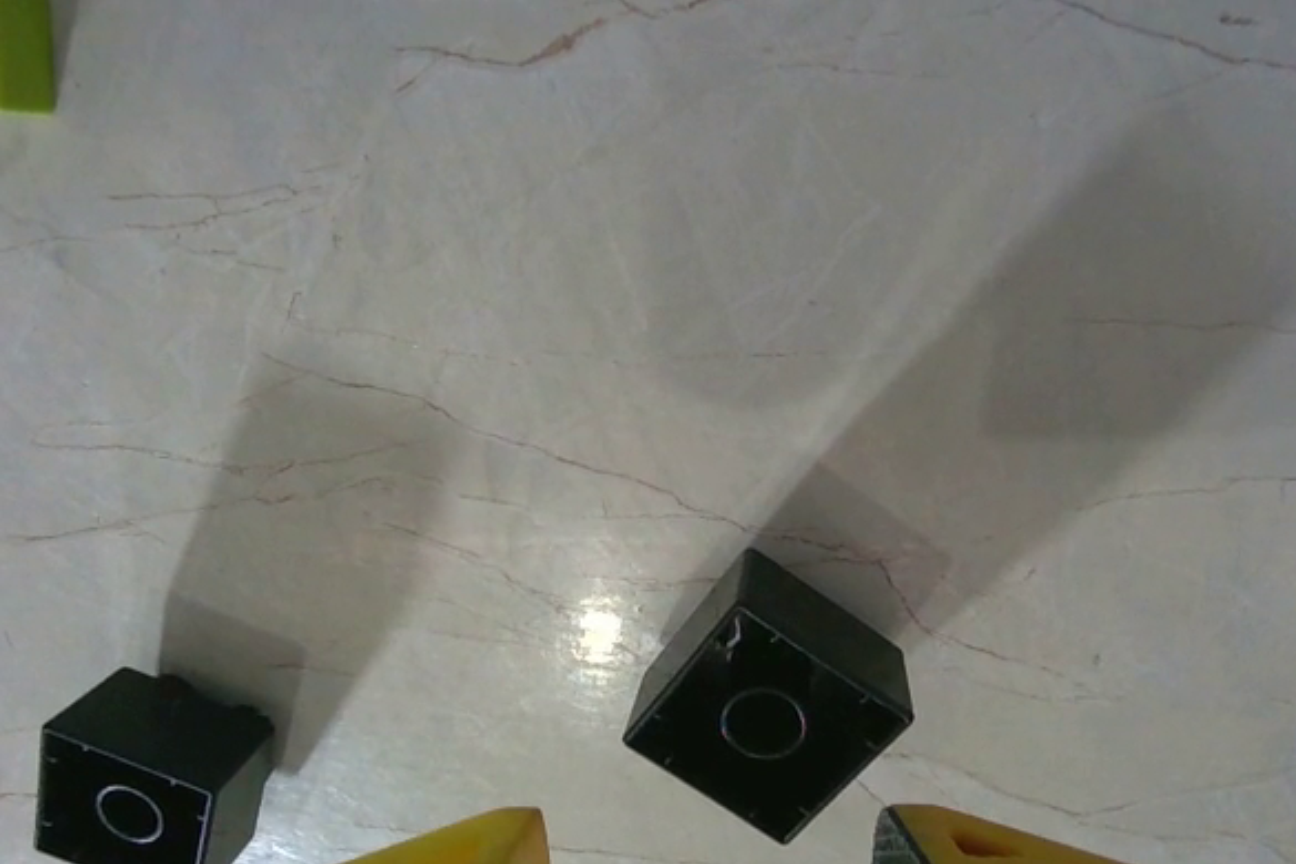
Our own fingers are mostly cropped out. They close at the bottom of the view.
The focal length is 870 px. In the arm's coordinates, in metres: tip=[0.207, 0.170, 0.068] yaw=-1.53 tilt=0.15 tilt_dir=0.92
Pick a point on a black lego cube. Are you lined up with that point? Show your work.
Black lego cube: pixel (776, 694)
Where the gripper would land: (740, 676)
Error right in the image ≈ 0.006 m
Error up in the image ≈ -0.003 m
Image right, in the arm's axes = (cos(yaw), sin(yaw)) = (cos(-1.53), sin(-1.53)) = (0.041, -0.999)
Image up, in the arm's axes = (-sin(yaw), cos(yaw)) = (0.999, 0.041)
Move = error right × image right + error up × image up = 0.006 × (0.041, -0.999) + (-0.003) × (0.999, 0.041) = (-0.003, -0.006) m
Target = tip + move = (0.207, 0.170) + (-0.003, -0.006) = (0.204, 0.164) m
Length of the move = √((-0.003)² + (-0.006)²) = 0.007 m
Lined up (within 0.02 m)? 0.007 < 0.02, so yes
